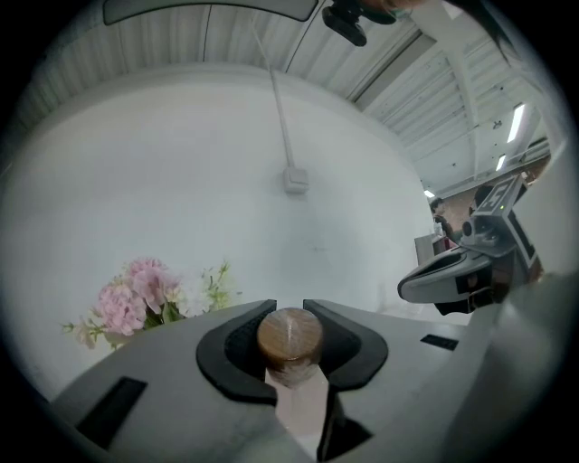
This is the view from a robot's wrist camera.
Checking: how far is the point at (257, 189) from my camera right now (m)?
Roughly 0.459 metres.
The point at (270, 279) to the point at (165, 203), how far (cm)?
Roughly 41.0 centimetres.
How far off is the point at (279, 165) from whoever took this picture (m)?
Roughly 0.518 metres.
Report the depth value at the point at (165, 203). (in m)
Roughly 0.331 metres.
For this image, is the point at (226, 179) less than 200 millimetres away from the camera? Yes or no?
No.
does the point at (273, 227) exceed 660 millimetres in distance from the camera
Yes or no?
No.
